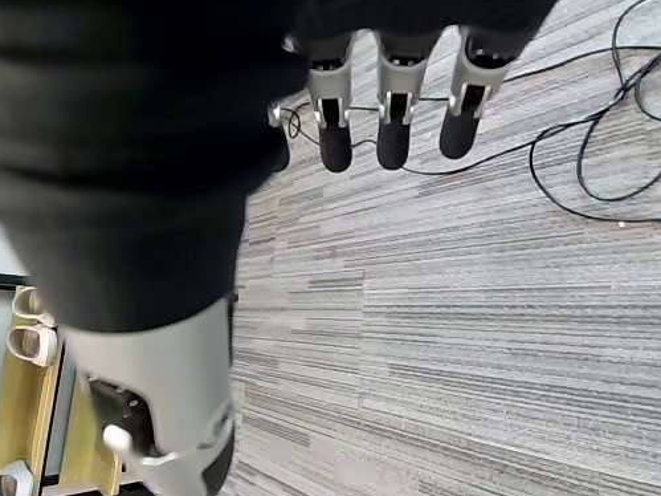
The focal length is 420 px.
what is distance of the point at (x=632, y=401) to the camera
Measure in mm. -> 555 mm
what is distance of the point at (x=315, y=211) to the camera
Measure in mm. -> 1104 mm
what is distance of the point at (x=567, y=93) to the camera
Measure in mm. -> 681 mm
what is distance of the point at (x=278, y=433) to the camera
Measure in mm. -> 1050 mm
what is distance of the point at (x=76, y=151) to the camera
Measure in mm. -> 45 mm
